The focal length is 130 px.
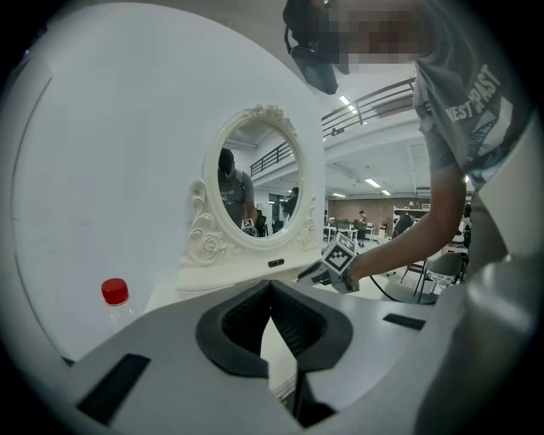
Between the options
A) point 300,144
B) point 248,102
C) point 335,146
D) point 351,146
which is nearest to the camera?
point 248,102

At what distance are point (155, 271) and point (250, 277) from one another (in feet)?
1.19

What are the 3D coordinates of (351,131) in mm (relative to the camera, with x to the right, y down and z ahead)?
(1620, -1739, 2060)

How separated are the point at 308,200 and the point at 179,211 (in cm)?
61.5

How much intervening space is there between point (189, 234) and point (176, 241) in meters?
0.06

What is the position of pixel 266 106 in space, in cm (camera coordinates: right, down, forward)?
(-2.2, -52.5, 49.8)

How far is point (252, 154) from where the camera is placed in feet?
1.81

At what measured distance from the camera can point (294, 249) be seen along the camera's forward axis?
2.200ft

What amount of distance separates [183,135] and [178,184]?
0.19m

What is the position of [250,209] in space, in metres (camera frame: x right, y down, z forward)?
(-0.093, -0.035, 0.568)

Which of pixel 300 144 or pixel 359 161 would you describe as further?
pixel 359 161

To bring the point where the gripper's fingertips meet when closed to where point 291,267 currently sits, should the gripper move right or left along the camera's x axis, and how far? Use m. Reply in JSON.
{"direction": "right", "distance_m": 0.082}

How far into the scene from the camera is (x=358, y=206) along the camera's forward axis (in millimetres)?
4403

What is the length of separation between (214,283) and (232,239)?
183mm

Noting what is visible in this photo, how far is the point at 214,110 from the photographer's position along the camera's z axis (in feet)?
1.36

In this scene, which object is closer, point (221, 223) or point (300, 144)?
point (221, 223)

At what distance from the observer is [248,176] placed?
21.76 inches

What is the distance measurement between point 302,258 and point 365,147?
2.62 meters

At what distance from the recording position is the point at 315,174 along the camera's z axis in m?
0.74

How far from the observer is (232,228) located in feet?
1.61

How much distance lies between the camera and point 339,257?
0.963ft

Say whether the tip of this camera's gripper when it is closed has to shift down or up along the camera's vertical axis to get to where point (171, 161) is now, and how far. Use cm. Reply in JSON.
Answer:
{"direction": "up", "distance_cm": 25.1}

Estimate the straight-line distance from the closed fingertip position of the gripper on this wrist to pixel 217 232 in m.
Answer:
0.41

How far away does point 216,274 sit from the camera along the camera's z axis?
40.2 cm

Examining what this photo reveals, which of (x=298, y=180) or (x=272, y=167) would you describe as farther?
(x=298, y=180)

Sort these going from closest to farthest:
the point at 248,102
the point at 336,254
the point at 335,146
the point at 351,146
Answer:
the point at 336,254, the point at 248,102, the point at 351,146, the point at 335,146

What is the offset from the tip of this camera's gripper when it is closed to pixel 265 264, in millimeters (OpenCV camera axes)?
(-31, 145, 406)
